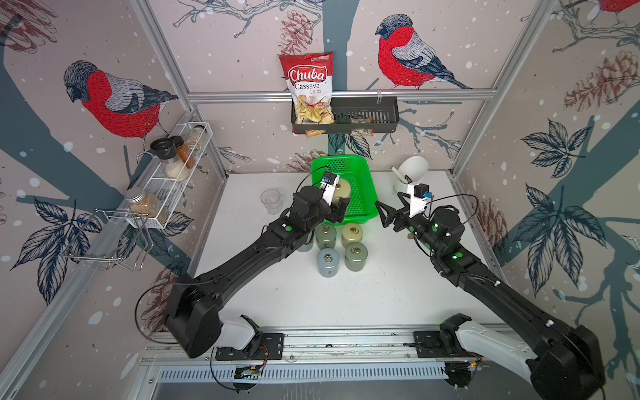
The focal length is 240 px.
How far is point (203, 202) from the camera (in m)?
1.140
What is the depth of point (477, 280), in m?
0.518
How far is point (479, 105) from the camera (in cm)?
102.2
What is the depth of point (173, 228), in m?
0.884
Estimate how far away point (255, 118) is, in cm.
105.5
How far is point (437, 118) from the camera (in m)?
1.079
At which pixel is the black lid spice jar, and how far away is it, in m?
(165, 148), 0.694 m
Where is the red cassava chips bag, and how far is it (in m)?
(310, 82), 0.834 m
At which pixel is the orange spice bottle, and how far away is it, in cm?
(184, 151), 76.6 cm
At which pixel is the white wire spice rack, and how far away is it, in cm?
(162, 187), 76.1 cm
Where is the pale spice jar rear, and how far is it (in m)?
(197, 136), 0.861 m
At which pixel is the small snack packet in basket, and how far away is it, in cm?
(360, 131), 90.5 cm
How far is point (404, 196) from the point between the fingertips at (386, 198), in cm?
5.6
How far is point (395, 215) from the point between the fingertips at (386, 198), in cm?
9.7
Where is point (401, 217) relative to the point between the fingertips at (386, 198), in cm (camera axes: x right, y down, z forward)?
1.5, 4.9, -9.6
